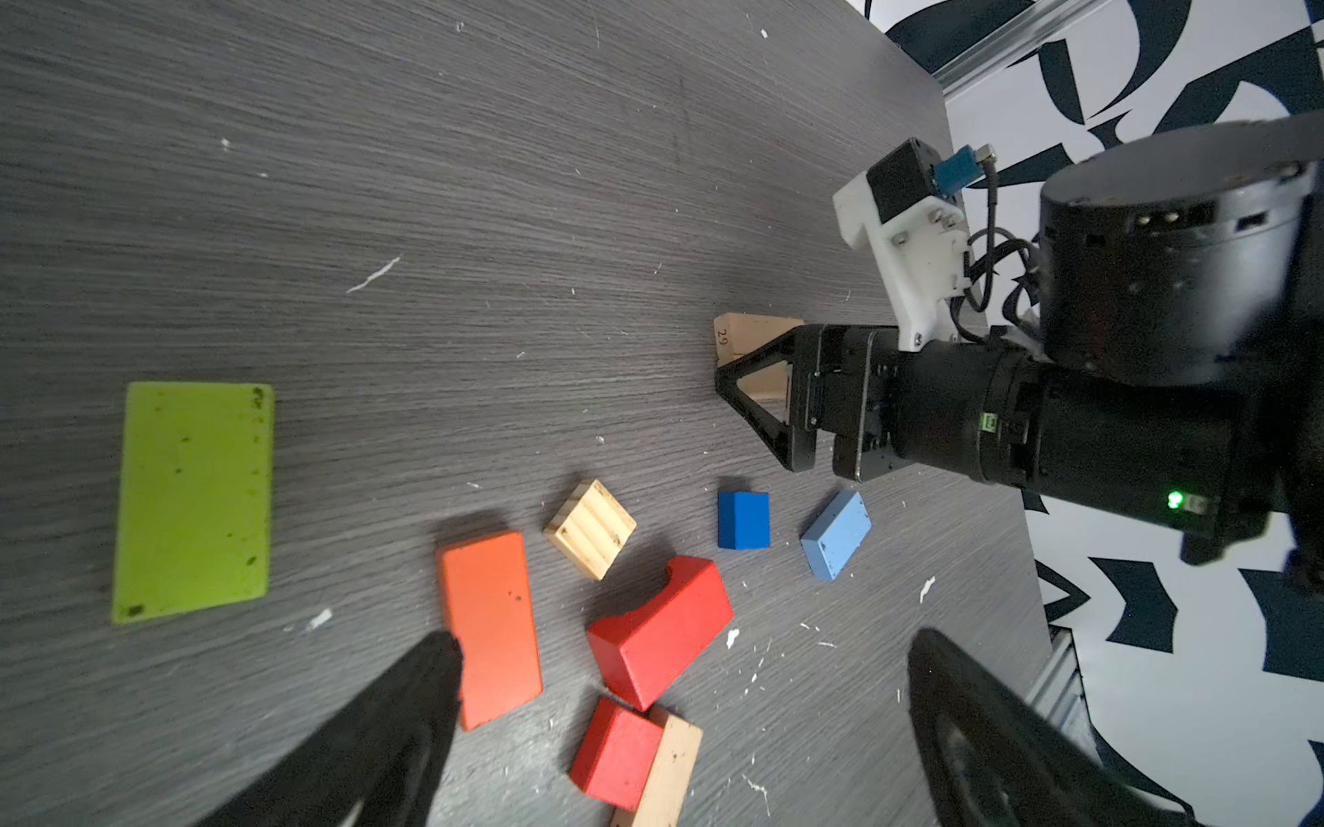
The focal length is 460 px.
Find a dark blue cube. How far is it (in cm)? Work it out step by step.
Location: (742, 506)
Edges: (719, 521), (769, 521)
Apparent size = 769 - 719 = 50 px
Physical size ≈ 3.0 cm
Depth = focal length · physical size / apparent size = 460 · 3.0 / 50 = 27.6 cm
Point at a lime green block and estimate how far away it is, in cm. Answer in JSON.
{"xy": [195, 475], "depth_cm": 13.2}
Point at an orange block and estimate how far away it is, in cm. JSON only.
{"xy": [480, 570], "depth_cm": 17.3}
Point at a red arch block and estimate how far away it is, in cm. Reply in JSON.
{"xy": [650, 641], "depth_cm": 19.6}
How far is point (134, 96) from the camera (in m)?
0.15
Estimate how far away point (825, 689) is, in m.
0.30
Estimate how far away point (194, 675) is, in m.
0.14
